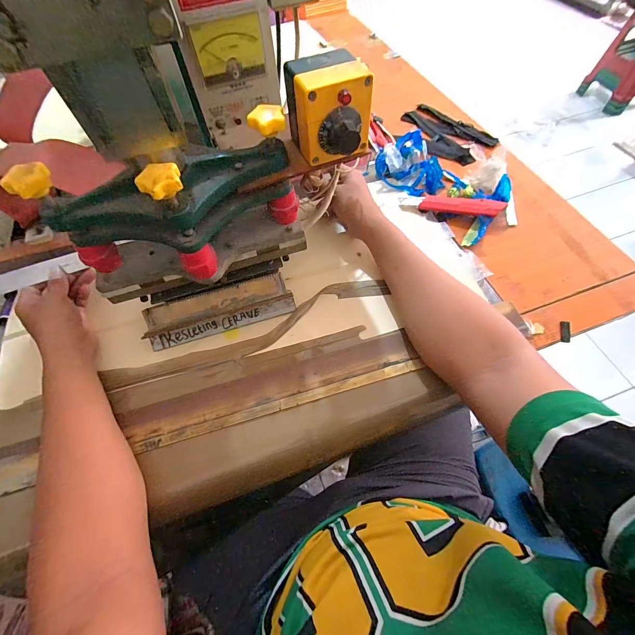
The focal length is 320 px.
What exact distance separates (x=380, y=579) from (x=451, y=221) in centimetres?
51.2

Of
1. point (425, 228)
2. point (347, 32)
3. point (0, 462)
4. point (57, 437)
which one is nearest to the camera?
point (57, 437)

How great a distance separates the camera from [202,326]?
0.446 m

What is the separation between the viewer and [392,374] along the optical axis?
410mm

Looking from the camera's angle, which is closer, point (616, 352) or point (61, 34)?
point (61, 34)

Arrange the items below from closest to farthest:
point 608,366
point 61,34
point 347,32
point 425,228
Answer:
point 61,34 → point 425,228 → point 347,32 → point 608,366

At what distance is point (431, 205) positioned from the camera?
0.536 metres

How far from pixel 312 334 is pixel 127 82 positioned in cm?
31.7

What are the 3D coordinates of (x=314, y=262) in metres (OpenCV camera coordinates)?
(-0.005, -0.088, 0.503)

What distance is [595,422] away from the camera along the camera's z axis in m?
0.246

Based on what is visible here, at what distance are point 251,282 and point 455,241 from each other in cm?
33.6

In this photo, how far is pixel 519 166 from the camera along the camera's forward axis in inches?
22.78

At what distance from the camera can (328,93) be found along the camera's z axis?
295mm

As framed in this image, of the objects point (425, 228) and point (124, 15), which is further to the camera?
point (425, 228)

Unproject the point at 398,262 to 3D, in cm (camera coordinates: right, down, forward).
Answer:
(11.0, -7.4, 42.8)

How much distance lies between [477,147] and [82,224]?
67.8 cm

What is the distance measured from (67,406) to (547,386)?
1.667ft

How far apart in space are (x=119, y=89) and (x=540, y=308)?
0.529 m

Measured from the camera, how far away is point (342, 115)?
1.006 feet

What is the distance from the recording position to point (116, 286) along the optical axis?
0.387m

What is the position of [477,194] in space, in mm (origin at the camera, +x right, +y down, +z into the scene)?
(275, -212, 543)

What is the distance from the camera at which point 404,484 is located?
51.7 centimetres

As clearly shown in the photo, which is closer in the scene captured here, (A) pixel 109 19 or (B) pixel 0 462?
(A) pixel 109 19
